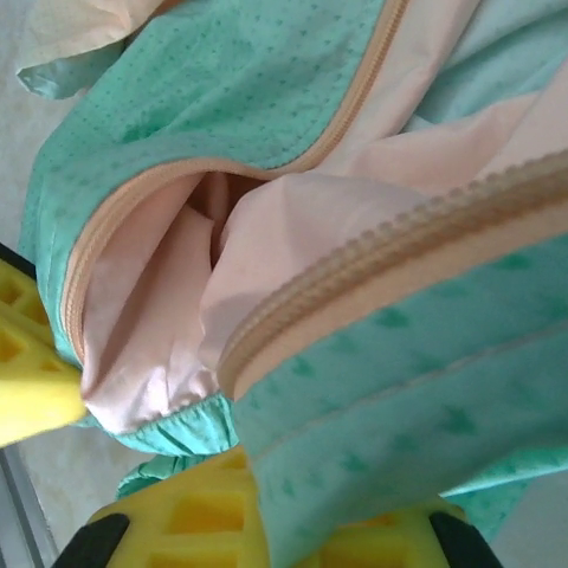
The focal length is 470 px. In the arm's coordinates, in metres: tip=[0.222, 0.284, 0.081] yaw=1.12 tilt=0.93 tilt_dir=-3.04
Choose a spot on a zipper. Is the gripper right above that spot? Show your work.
Zipper: at (115, 207)
Going straight down, the gripper lands at: (399, 451)
Gap right in the picture ≈ -0.035 m
Gap up in the picture ≈ 0.060 m
Picture right, in the arm's axes = (cos(yaw), sin(yaw)) = (cos(1.12), sin(1.12)) = (0.436, 0.900)
Picture up, in the arm's axes = (-sin(yaw), cos(yaw)) = (-0.900, 0.436)
Move = gap right × picture right + gap up × picture up = -0.035 × (0.436, 0.900) + 0.060 × (-0.900, 0.436) = (-0.069, -0.005) m
Target = tip + move = (0.222, 0.284) + (-0.069, -0.005) = (0.153, 0.279) m
Length of the move = √((-0.069)² + (-0.005)²) = 0.069 m
Lined up (within 0.02 m)? 0.069 ≥ 0.02, so no
